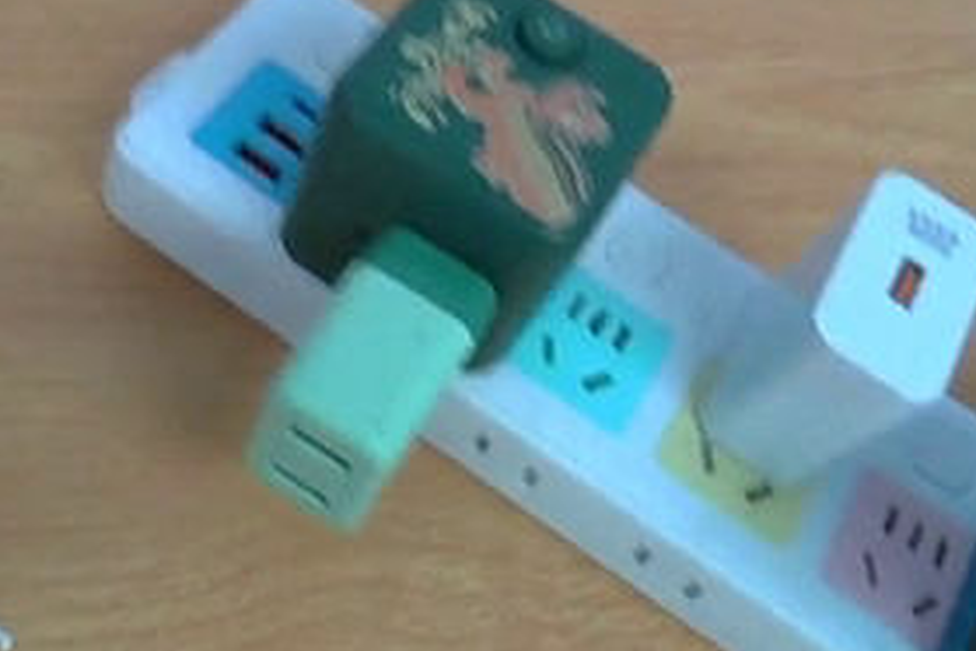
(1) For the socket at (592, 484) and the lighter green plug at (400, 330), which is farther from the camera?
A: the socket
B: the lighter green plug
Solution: A
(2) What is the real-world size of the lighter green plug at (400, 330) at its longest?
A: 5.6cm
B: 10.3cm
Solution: A
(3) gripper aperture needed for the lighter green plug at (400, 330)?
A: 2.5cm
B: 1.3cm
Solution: A
